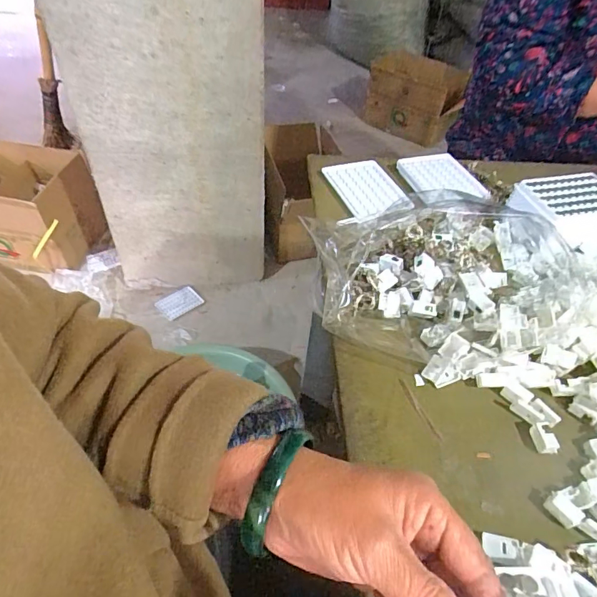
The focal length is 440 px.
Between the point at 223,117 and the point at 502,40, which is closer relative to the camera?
the point at 502,40

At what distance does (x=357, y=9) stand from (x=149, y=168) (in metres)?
1.74

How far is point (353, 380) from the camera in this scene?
0.44 meters

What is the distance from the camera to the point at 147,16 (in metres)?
0.83

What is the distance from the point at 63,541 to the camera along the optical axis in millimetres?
204

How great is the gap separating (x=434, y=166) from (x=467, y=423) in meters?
0.42

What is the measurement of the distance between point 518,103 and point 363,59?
6.370ft

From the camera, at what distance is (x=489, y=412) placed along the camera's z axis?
0.44m

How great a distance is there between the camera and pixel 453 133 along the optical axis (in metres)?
1.04

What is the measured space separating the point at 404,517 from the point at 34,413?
7.02 inches

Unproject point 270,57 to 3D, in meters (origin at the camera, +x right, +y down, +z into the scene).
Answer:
(-0.155, -1.346, 2.468)

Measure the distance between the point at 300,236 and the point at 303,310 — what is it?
0.26 meters

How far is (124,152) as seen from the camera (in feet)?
3.49

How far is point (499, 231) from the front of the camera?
1.942 ft

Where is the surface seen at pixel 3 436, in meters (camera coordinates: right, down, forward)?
(-0.115, 0.054, 0.172)

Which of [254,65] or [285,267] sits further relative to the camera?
[285,267]

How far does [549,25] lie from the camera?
0.75m

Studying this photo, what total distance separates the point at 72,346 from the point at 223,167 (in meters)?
0.93

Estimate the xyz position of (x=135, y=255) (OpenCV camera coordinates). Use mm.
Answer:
(-490, -131, 1333)

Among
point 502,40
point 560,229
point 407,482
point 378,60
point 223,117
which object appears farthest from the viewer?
point 378,60

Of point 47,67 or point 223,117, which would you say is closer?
point 223,117

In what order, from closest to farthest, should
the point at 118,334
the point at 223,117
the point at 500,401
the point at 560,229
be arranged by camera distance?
the point at 118,334
the point at 500,401
the point at 560,229
the point at 223,117

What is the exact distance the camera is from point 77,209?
1.43m
